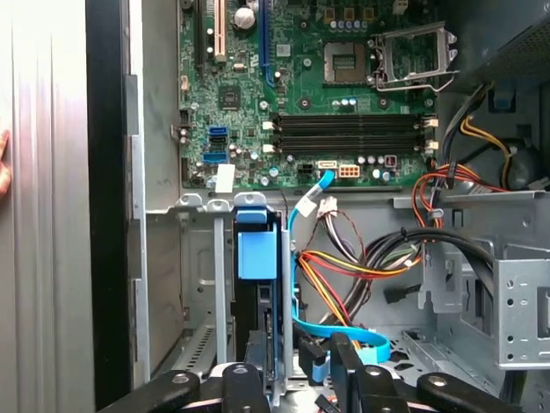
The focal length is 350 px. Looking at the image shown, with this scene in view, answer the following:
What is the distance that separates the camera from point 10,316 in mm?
354

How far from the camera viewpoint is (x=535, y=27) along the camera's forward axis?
0.719ft

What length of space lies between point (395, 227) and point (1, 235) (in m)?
0.404

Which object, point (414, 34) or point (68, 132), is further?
point (68, 132)

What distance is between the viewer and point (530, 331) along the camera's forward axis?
18.6cm

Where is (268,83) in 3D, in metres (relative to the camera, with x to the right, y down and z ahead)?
(-0.006, -0.113, 0.323)

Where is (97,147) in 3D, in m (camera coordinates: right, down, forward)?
(-0.090, -0.030, 0.175)

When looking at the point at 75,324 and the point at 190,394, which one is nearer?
the point at 190,394

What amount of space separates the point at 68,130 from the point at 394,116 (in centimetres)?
32.6

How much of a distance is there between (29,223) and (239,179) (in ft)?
0.740

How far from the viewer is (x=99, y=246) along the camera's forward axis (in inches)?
6.92

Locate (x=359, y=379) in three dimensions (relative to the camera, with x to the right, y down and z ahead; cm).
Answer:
(2.6, 5.4, 10.6)

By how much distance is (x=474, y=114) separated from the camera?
34.1 centimetres

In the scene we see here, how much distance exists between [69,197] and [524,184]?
0.452 meters

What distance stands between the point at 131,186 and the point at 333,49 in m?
0.242

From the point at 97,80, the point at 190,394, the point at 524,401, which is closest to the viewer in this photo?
the point at 190,394

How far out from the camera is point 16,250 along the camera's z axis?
0.354m

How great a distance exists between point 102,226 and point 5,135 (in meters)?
0.266

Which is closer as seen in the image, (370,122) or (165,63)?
(165,63)

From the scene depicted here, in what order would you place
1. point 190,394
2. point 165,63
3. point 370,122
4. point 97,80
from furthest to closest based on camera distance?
1. point 370,122
2. point 165,63
3. point 97,80
4. point 190,394

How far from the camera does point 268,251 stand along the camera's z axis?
0.193m

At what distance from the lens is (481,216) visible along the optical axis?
0.260 metres

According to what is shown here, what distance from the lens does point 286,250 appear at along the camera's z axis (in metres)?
0.202
